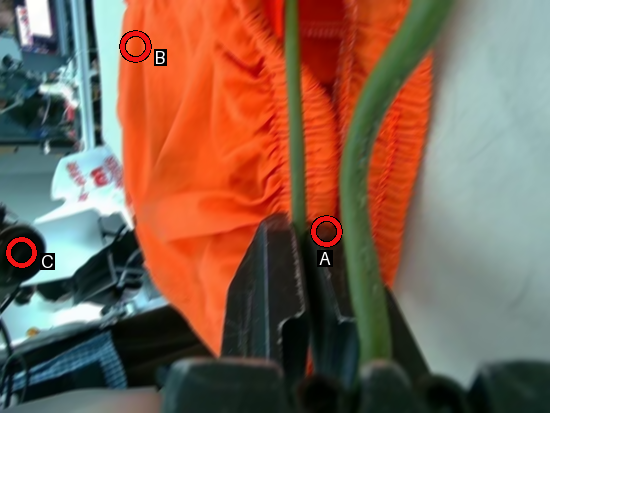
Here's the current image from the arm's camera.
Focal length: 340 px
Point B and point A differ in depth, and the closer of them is point A.
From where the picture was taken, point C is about 33.3cm away.
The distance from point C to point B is 24.3cm.
